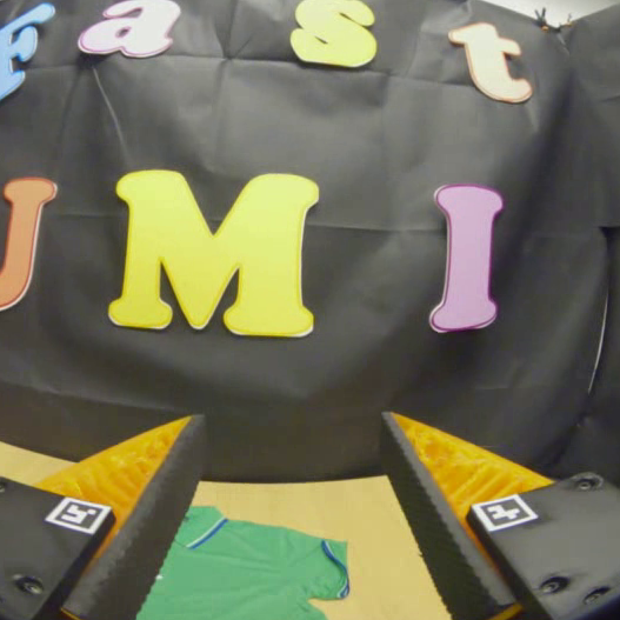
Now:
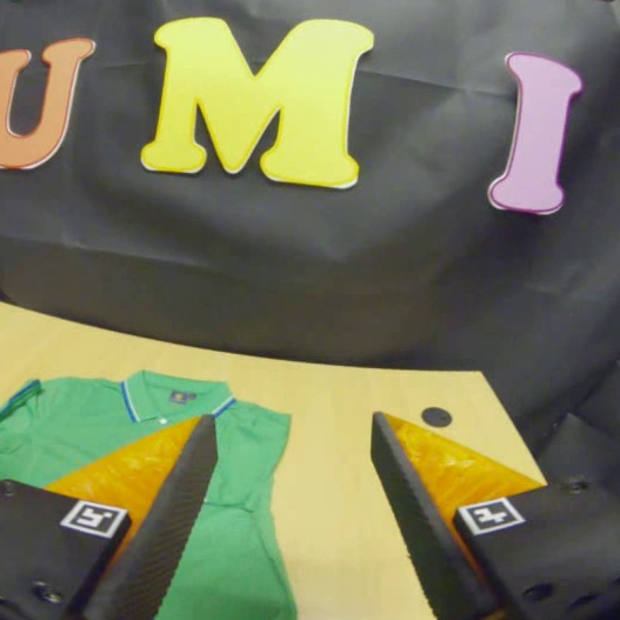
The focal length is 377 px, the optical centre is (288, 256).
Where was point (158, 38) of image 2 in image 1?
[119, 189]
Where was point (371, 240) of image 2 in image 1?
[330, 376]
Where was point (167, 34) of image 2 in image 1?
[128, 186]
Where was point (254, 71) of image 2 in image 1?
[213, 230]
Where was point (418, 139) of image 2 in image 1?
[362, 282]
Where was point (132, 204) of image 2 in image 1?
[102, 354]
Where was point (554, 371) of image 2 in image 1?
[517, 452]
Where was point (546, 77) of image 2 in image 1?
[471, 204]
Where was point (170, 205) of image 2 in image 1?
[139, 357]
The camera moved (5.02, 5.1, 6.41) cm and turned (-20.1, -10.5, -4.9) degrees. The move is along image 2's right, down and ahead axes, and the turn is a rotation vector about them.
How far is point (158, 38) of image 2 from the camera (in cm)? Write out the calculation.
Match in image 1: (119, 189)
Lens distortion: too large to triangulate
Depth ~ 52.6 cm
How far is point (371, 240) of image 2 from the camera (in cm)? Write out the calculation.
Match in image 1: (330, 376)
Lens distortion: too large to triangulate
Depth ~ 58.8 cm
